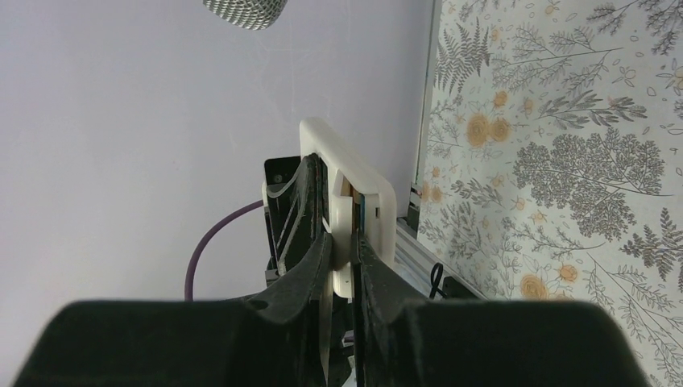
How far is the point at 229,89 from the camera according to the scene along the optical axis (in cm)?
55.6

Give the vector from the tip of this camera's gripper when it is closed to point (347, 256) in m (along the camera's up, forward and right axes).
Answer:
(-0.007, -0.002, 0.002)

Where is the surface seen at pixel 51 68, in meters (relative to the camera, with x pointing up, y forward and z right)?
(0.175, 0.469, -0.400)

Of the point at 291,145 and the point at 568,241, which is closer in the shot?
the point at 568,241

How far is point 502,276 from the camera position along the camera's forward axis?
462 mm

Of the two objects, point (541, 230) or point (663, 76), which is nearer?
point (663, 76)

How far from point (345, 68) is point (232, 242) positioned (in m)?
0.376

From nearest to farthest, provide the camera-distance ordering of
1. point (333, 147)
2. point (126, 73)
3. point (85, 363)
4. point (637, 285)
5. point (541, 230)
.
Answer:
point (85, 363), point (333, 147), point (637, 285), point (541, 230), point (126, 73)

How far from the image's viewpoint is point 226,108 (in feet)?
1.852

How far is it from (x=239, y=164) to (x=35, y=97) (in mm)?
287

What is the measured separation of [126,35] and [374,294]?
0.568 m

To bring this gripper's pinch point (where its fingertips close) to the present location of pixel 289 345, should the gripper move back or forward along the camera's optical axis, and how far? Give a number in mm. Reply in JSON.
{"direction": "back", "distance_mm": 92}

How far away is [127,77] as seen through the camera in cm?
50.2

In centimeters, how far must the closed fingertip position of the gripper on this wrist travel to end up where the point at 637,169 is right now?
30.1

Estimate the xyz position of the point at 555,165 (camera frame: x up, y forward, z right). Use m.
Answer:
(0.034, 0.375, 0.228)

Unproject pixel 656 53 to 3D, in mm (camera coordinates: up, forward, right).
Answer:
(117, 281, 254)

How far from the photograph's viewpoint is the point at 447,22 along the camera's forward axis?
20.41 inches

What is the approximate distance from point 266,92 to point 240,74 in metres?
0.049

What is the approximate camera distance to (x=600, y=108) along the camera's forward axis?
1.069 ft

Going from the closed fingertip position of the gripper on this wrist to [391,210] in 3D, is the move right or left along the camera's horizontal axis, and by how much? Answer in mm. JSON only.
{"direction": "right", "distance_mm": 19}

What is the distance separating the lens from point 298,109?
606mm

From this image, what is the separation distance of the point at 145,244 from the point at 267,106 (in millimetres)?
318

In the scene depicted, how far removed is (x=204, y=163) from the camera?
583 mm

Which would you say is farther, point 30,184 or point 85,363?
point 30,184

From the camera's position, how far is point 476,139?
48.4cm

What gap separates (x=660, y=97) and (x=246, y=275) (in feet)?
2.118

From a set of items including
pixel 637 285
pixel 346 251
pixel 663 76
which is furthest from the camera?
pixel 637 285
